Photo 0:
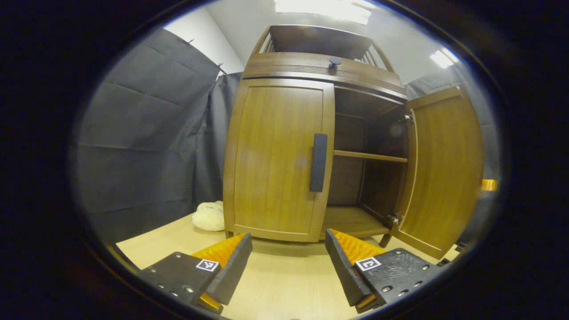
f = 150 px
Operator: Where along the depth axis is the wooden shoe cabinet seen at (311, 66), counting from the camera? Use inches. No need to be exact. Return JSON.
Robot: {"answer_in": 15}
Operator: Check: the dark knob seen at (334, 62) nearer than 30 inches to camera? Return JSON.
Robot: {"answer": true}
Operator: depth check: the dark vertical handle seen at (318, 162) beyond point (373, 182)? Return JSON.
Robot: {"answer": false}
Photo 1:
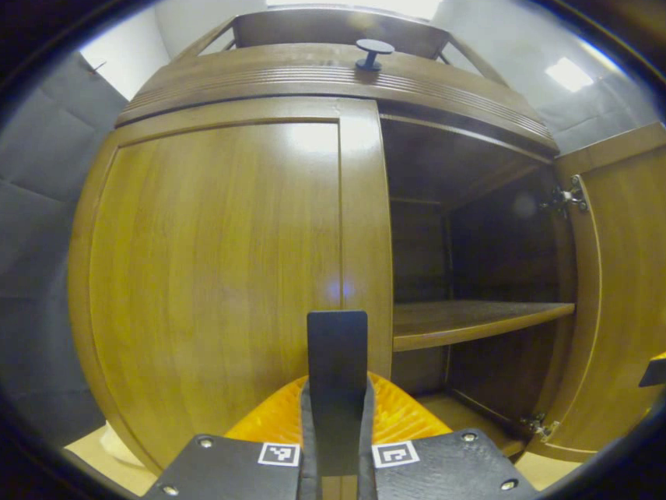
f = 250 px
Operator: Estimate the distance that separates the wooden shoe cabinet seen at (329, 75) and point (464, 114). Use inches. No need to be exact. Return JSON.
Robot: {"answer_in": 6}
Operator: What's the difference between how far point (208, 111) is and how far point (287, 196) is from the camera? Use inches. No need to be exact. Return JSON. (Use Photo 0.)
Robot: {"answer_in": 25}
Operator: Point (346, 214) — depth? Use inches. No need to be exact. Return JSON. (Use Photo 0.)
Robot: {"answer_in": 24}
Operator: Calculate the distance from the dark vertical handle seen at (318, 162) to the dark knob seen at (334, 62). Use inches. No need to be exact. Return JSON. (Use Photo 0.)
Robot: {"answer_in": 15}
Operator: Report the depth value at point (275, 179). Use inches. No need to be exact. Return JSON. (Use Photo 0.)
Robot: {"answer_in": 15}
